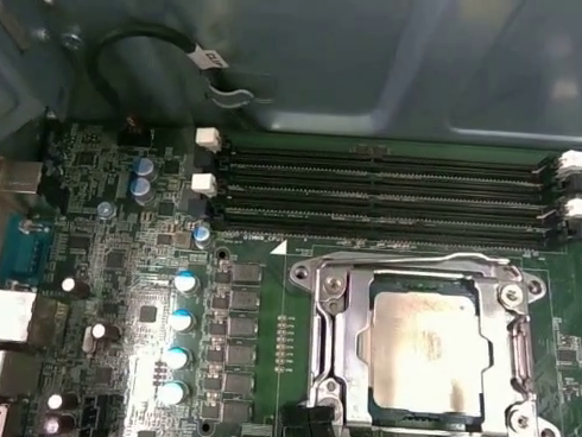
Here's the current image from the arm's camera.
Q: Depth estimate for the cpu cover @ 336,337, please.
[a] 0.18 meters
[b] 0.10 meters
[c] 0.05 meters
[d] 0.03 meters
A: [a]
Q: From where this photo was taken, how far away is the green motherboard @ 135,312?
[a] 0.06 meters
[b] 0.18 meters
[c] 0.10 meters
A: [b]
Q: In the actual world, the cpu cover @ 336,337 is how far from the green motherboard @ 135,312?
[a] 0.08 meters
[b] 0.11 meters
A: [a]
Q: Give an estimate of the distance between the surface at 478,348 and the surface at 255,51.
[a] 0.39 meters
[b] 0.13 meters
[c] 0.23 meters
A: [b]
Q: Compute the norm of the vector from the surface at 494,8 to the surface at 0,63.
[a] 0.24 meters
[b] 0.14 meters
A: [b]
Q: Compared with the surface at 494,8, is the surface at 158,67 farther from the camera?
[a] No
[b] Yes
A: [b]
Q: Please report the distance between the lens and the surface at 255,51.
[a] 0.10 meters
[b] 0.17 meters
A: [b]
